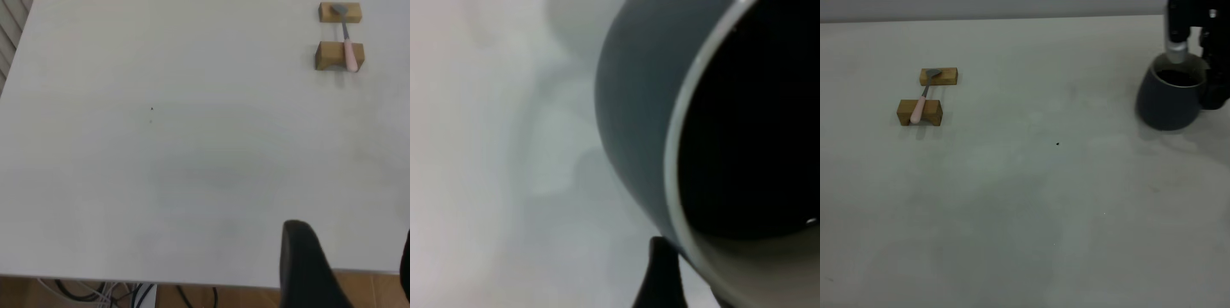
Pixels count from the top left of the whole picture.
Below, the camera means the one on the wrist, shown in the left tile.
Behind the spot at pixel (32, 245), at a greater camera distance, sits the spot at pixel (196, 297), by 95 centimetres.
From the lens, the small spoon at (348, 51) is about 54 centimetres away.
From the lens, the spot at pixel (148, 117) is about 55 centimetres away.
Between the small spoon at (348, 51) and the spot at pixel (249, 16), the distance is 17 centimetres.
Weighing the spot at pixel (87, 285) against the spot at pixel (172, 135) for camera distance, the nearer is the spot at pixel (172, 135).
